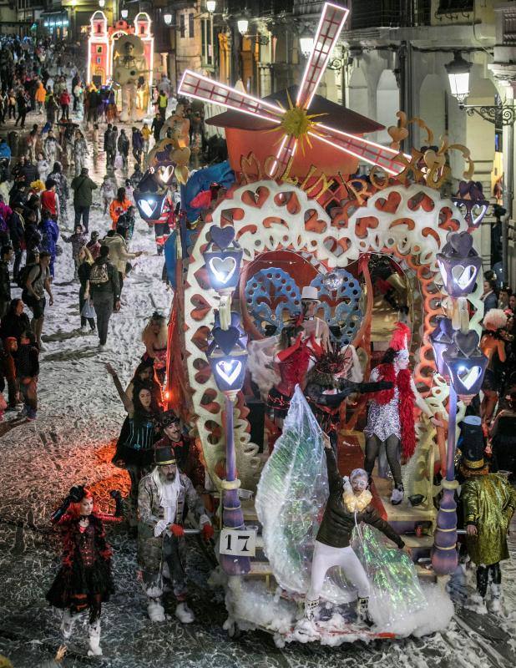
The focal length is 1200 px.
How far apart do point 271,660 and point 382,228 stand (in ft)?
12.6

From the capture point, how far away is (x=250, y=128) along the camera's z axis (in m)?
13.0

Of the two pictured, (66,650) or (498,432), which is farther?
(498,432)

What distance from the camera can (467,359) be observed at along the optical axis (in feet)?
31.1

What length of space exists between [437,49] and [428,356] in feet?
47.0

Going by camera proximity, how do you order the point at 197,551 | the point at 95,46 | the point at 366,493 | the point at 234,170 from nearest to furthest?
the point at 366,493 → the point at 197,551 → the point at 234,170 → the point at 95,46

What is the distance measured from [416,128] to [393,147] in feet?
45.7

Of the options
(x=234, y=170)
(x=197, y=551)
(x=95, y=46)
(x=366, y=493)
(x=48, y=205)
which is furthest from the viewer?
(x=95, y=46)

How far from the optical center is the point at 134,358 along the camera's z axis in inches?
715

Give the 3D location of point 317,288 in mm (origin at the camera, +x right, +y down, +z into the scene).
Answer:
(634, -483, 12695)

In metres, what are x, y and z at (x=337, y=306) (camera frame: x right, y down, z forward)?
(0.84, -0.29, 12.60)

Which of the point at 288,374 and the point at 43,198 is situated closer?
the point at 288,374

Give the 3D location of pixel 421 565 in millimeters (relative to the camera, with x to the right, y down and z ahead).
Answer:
(1386, 1967, 10148)

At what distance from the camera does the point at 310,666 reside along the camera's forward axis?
366 inches

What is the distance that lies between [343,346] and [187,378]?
1.60m

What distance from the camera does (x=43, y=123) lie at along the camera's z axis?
40562 mm

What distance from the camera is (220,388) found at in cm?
966

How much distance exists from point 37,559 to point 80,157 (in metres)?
23.3

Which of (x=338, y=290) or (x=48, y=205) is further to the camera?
(x=48, y=205)

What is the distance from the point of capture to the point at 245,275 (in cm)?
1320

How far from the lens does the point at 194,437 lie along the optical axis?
11.4m

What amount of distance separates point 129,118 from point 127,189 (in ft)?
50.0

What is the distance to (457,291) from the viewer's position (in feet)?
32.1
